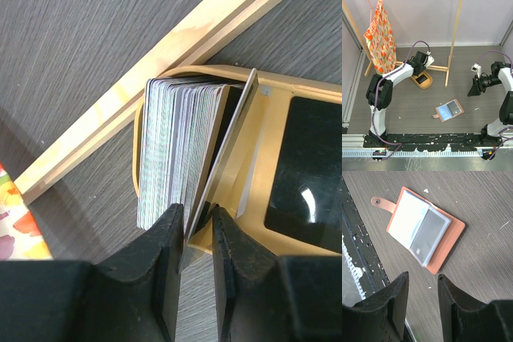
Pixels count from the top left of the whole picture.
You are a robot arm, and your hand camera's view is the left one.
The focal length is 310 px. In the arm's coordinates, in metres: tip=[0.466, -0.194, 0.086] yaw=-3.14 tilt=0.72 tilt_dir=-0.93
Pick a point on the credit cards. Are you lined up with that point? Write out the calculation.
Credit cards: pixel (174, 142)
Where the gripper would land if lowered straight down: (240, 175)
Error right in the picture ≈ -0.015 m
Error up in the picture ≈ 0.031 m
Picture right, in the arm's axes = (cos(yaw), sin(yaw)) = (cos(-3.14), sin(-3.14)) = (-1.000, -0.002)
Picture up, in the arm's axes = (-sin(yaw), cos(yaw)) = (0.002, -1.000)
Move = error right × picture right + error up × picture up = -0.015 × (-1.000, -0.002) + 0.031 × (0.002, -1.000) = (0.015, -0.031) m
Target = tip + move = (0.466, -0.194) + (0.015, -0.031) = (0.481, -0.225) m
Length of the move = √(0.015² + (-0.031)²) = 0.034 m
Lined up (within 0.02 m)? 0.034 ≥ 0.02, so no
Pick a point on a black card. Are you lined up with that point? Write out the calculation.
Black card: pixel (327, 171)
Where the gripper would land if lowered straight down: (240, 175)
Error right in the picture ≈ 0.052 m
Error up in the picture ≈ 0.012 m
Picture right, in the arm's axes = (cos(yaw), sin(yaw)) = (cos(-3.14), sin(-3.14)) = (-1.000, -0.002)
Picture up, in the arm's axes = (-sin(yaw), cos(yaw)) = (0.002, -1.000)
Move = error right × picture right + error up × picture up = 0.052 × (-1.000, -0.002) + 0.012 × (0.002, -1.000) = (-0.052, -0.012) m
Target = tip + move = (0.466, -0.194) + (-0.052, -0.012) = (0.414, -0.206) m
Length of the move = √((-0.052)² + (-0.012)²) = 0.053 m
Lined up (within 0.02 m)? 0.053 ≥ 0.02, so no
